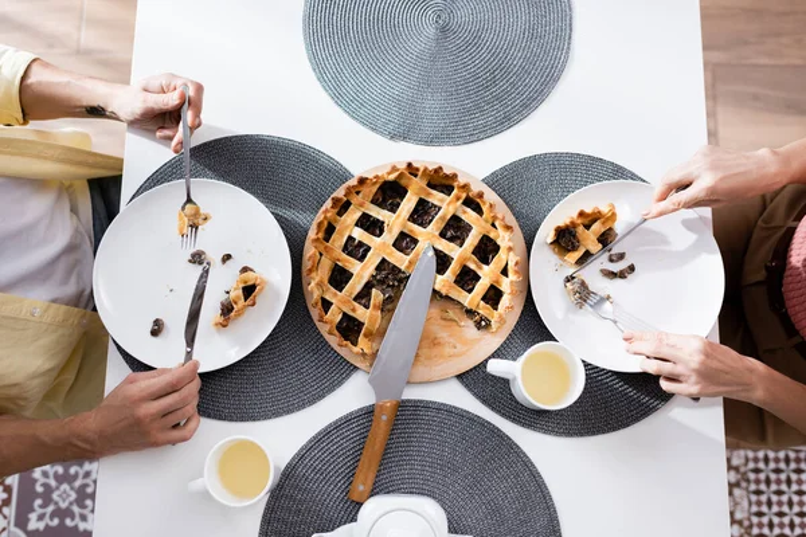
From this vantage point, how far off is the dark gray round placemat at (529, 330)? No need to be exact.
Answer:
It's roughly 4 ft from the lens.
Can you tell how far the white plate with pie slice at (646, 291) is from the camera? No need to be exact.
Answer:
About 4 ft.
